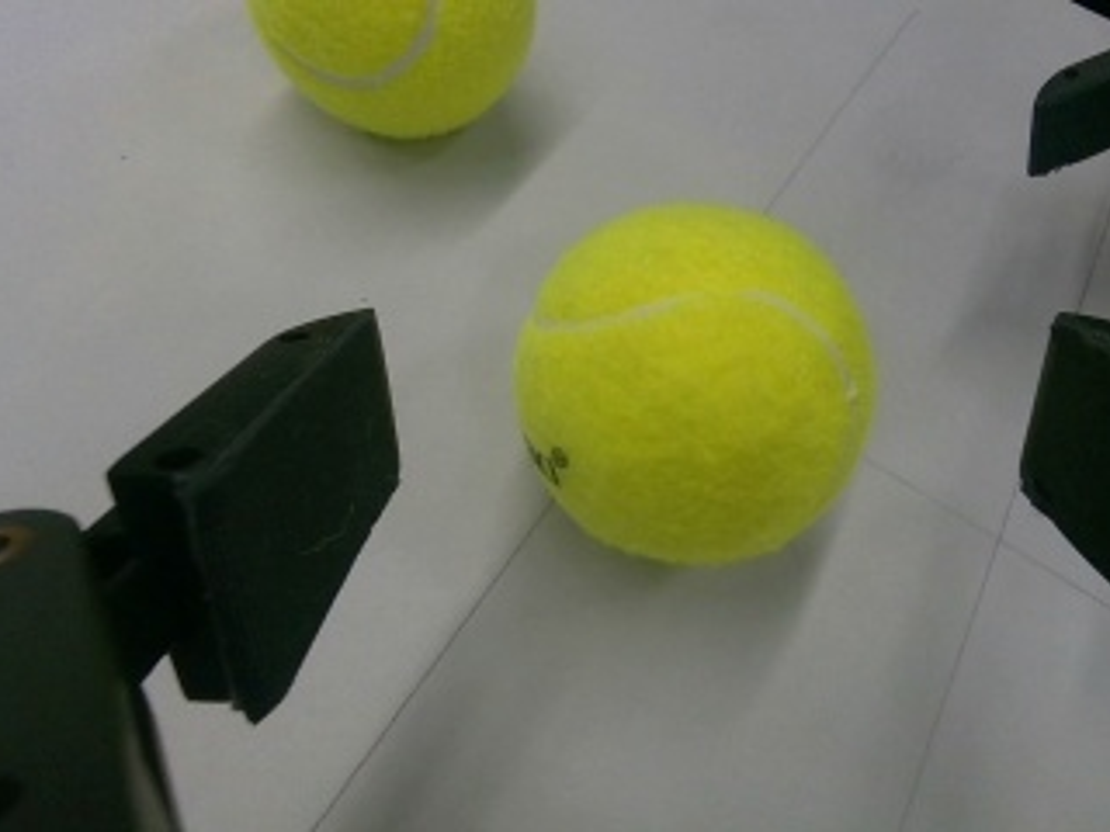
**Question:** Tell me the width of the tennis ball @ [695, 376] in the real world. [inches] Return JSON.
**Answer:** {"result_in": 2.4}

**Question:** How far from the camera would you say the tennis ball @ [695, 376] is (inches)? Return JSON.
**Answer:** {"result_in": 4.4}

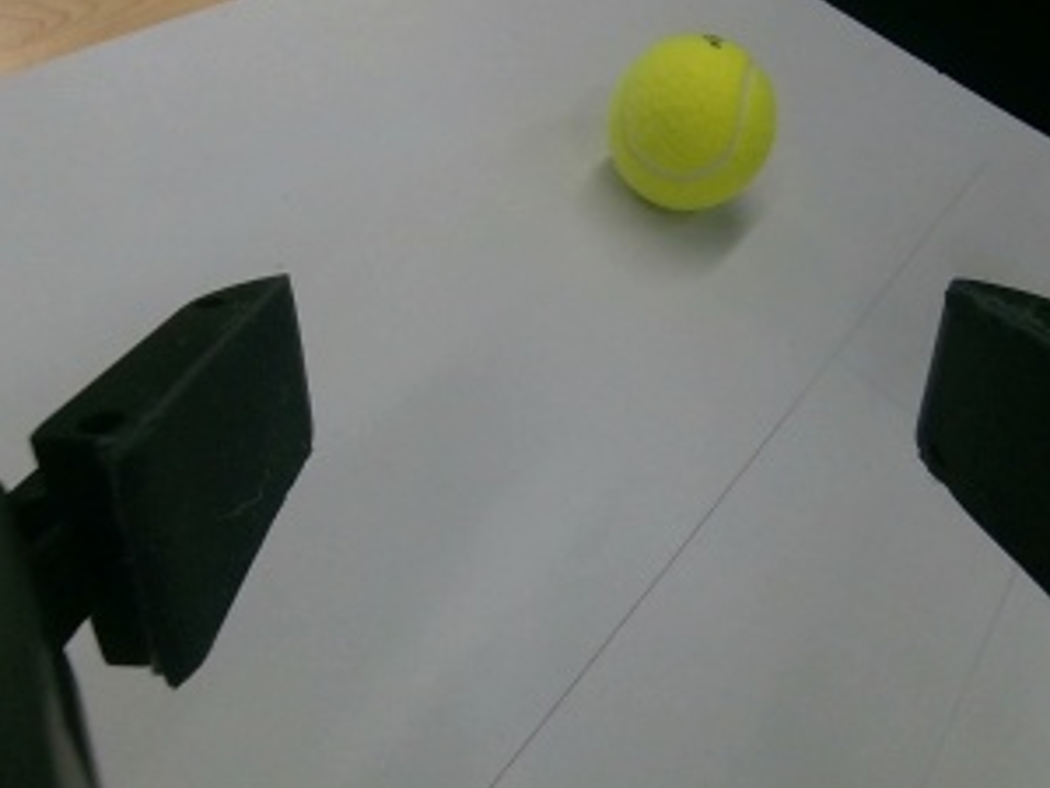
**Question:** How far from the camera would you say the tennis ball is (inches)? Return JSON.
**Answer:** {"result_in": 10.8}

